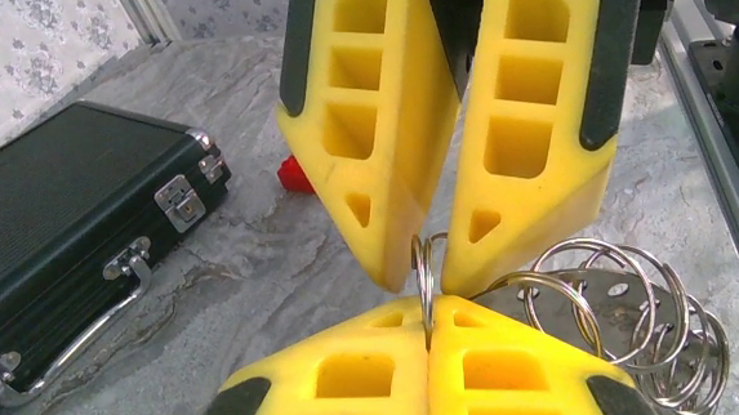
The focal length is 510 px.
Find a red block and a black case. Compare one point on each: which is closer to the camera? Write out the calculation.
Red block: pixel (292, 177), depth ≈ 41.0 cm
Black case: pixel (106, 186), depth ≈ 35.7 cm
Comparison: 35.7 < 41.0
Closer to the camera: black case
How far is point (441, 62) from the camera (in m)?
0.12
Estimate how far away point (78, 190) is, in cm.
36.0
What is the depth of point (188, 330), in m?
0.33
